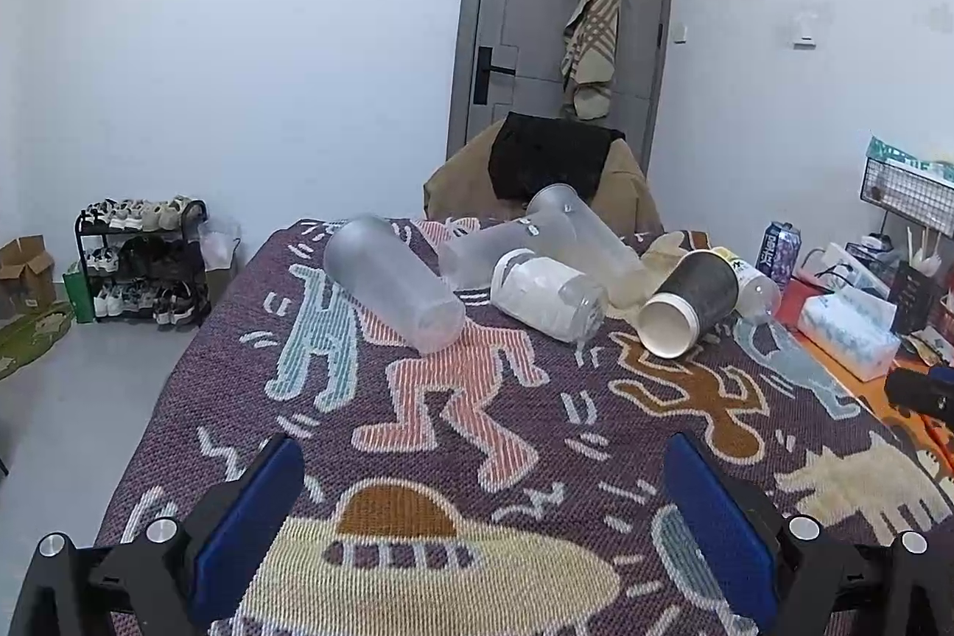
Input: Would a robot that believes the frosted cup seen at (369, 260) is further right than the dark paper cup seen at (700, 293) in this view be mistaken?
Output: Yes
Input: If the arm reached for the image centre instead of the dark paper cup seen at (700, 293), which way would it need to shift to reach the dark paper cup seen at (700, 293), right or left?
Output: Right
